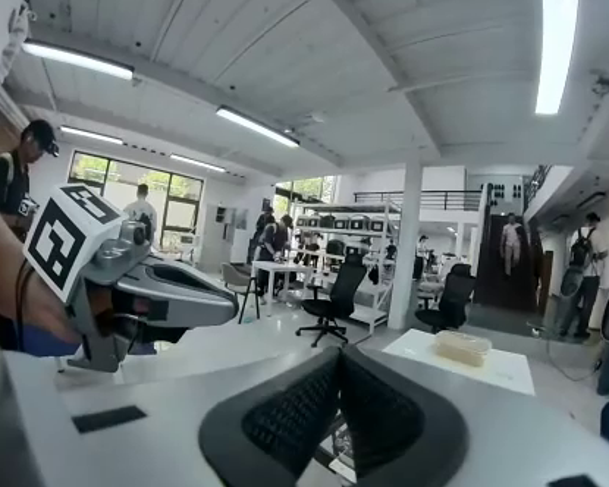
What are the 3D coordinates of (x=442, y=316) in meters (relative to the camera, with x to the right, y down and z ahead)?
(1.763, 0.967, 2.450)

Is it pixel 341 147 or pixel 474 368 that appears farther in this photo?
pixel 341 147

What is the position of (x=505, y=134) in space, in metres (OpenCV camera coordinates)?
(2.529, -1.448, 1.962)

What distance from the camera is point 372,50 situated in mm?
1320

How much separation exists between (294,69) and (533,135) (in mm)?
3023

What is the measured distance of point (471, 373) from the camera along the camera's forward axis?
418 mm

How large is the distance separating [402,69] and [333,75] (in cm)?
69.6

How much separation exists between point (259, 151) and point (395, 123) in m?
2.83

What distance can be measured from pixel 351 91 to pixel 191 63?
1779mm

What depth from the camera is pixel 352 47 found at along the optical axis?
1512 millimetres

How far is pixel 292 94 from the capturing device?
7.825ft

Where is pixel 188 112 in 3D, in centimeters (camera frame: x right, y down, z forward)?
(-182.7, -196.6, 299.8)

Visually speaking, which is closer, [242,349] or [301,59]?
[301,59]

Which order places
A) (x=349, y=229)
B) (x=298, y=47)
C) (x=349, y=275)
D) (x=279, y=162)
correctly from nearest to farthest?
(x=298, y=47), (x=349, y=275), (x=349, y=229), (x=279, y=162)

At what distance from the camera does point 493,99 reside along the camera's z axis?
1.51 m

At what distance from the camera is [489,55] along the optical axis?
106.6cm

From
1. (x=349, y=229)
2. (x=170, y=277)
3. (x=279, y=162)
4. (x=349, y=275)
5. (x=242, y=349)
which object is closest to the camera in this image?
(x=170, y=277)

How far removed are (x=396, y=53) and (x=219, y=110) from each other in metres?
1.96

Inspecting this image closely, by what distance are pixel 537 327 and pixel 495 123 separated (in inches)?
122.20

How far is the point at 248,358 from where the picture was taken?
7.217ft

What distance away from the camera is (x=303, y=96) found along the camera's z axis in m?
2.38

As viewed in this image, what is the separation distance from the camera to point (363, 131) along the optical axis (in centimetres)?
298.0

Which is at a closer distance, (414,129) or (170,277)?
(170,277)
